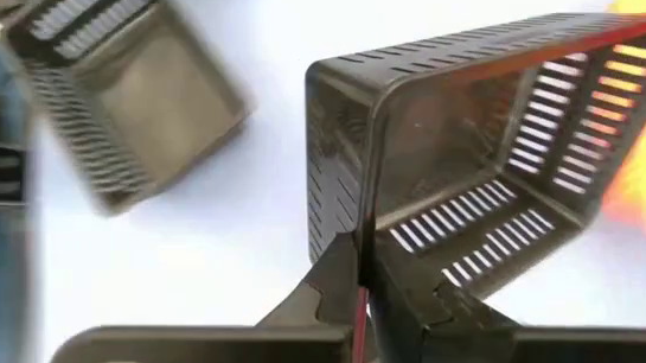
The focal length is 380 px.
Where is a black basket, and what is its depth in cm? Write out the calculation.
Position in the image: (133, 94)
Edges: (53, 124), (189, 30)
Apparent size = sqrt((189 - 53)^2 + (124 - 30)^2) = 165 px
Actual size ≈ 11.7 cm
Depth = focal length * actual size / apparent size = 380 * 11.7 / 165 = 26.9 cm
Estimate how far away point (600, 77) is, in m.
0.172
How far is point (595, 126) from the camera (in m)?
0.178
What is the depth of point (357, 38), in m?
0.285
